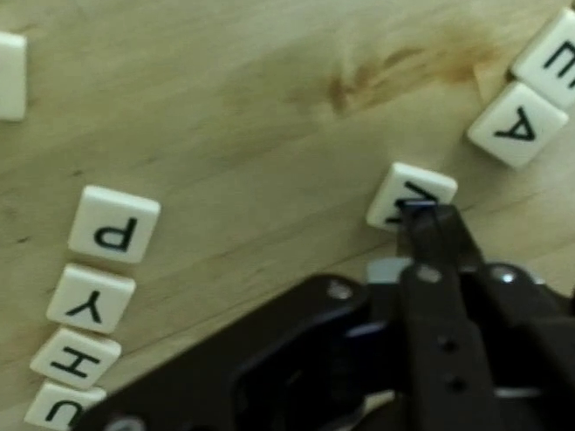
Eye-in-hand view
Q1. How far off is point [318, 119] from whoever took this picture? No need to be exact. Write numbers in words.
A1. Six inches

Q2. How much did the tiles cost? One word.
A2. Unknown

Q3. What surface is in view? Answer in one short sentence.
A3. It is a light wooden surface with visible grain and a brown mark.

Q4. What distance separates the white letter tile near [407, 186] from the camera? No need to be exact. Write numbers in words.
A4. Seven inches

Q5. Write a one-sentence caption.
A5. A black robotic gripper hovers near white letter tiles.

